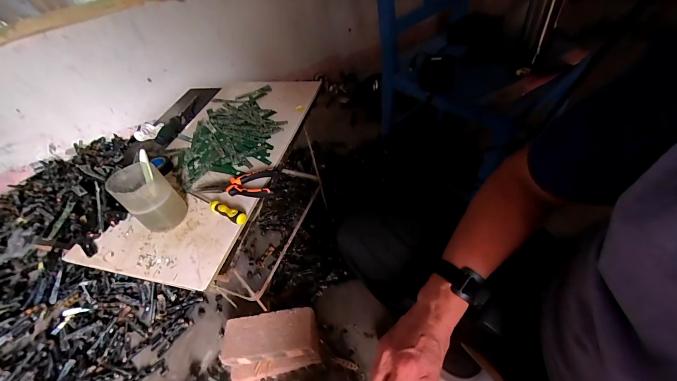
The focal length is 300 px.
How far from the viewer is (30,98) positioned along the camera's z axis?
1.100 metres

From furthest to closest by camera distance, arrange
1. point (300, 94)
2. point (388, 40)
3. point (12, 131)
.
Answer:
point (12, 131) > point (388, 40) > point (300, 94)

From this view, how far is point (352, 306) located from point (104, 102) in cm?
127.6

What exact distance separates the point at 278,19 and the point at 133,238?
1.079 meters

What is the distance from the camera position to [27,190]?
1181 millimetres

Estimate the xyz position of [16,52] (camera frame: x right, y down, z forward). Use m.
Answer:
(-1.098, -0.471, 1.010)

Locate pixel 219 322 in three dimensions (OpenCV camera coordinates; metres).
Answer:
(-0.336, 0.374, 0.840)

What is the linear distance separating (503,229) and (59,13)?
1.462 meters

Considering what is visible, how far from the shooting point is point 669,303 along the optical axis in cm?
21.3

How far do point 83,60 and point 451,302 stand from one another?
1.447 m

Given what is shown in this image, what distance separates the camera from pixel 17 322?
0.865 m

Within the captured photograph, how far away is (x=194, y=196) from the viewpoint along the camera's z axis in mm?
557

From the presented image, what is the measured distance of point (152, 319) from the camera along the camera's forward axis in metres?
0.849

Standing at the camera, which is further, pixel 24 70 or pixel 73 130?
pixel 73 130

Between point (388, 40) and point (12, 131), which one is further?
point (12, 131)

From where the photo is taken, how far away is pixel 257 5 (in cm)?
114.7

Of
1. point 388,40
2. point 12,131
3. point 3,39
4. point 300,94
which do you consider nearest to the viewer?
point 300,94

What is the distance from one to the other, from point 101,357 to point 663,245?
110.8cm

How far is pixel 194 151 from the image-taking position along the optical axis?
2.103ft

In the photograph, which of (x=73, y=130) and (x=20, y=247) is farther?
(x=73, y=130)

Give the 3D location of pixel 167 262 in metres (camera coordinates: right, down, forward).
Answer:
(-0.269, 0.113, 0.466)

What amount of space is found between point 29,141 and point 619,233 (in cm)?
174.0

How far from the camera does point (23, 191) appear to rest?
3.849 ft
